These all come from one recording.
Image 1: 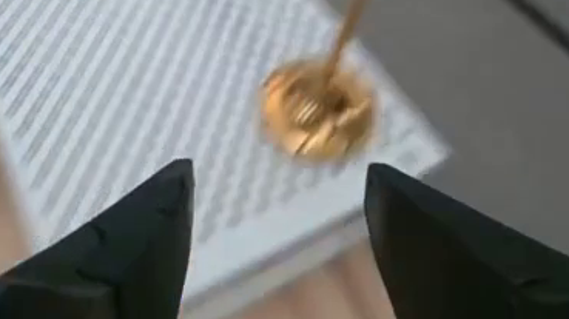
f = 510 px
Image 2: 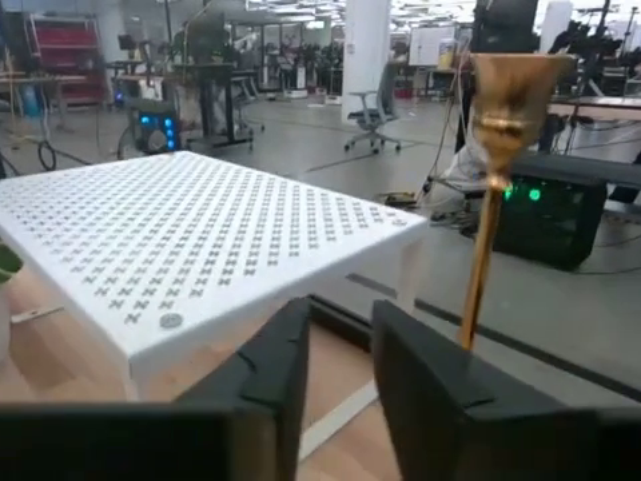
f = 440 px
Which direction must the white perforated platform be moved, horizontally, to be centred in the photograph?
right
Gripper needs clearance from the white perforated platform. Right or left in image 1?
right
